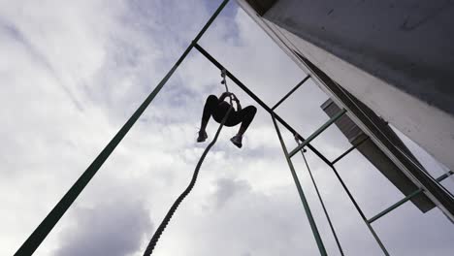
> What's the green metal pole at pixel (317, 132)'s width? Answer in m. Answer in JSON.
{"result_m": 0.05}
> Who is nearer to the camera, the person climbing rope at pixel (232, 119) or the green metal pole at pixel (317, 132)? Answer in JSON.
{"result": "green metal pole"}
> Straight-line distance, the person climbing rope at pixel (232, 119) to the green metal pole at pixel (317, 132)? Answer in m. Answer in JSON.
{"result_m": 1.03}
